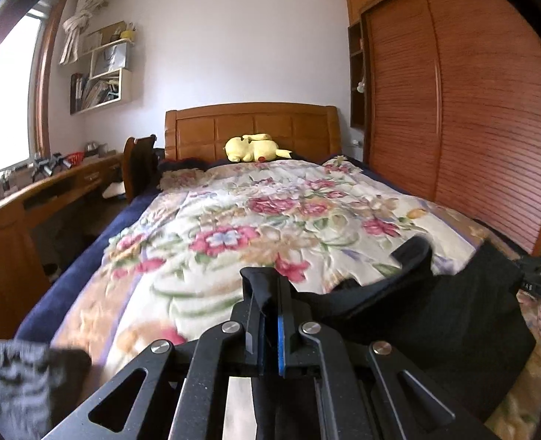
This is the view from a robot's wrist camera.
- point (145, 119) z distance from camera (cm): 148.1
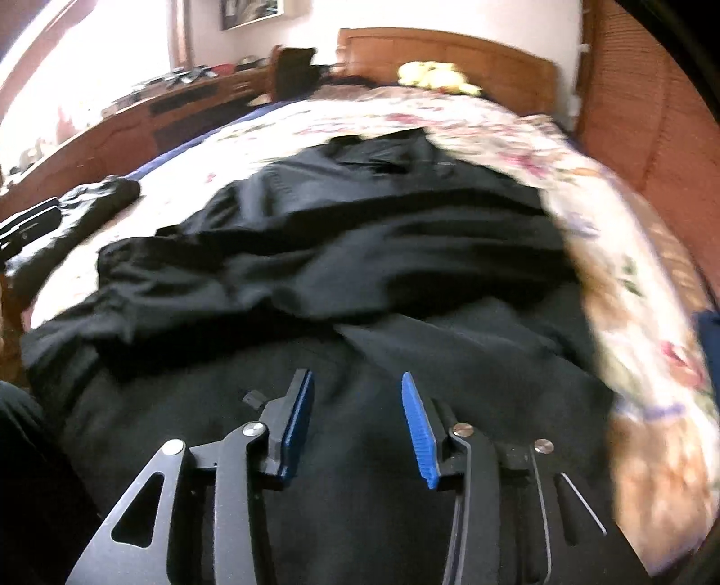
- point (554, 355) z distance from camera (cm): 14.3
